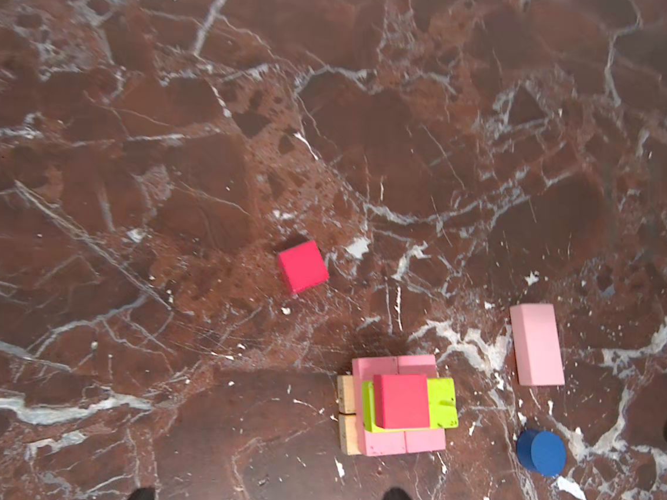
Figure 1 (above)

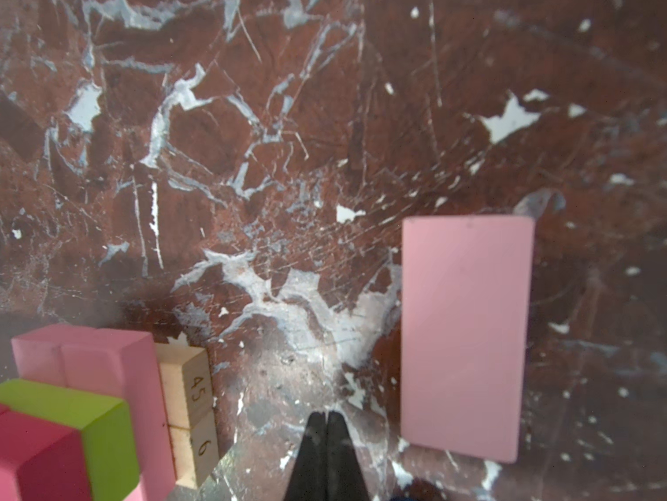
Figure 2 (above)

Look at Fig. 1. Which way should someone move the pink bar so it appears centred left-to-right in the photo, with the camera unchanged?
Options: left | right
left
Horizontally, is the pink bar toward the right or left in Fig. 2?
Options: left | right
right
